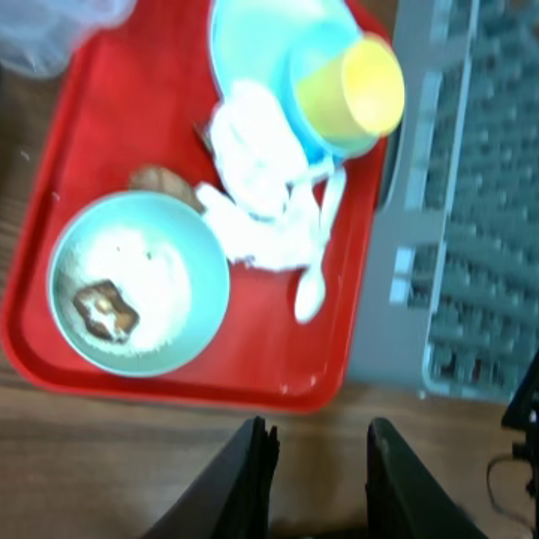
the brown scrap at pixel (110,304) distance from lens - 0.32 m.
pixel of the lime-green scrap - No lime-green scrap visible.
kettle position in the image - Kettle not visible.
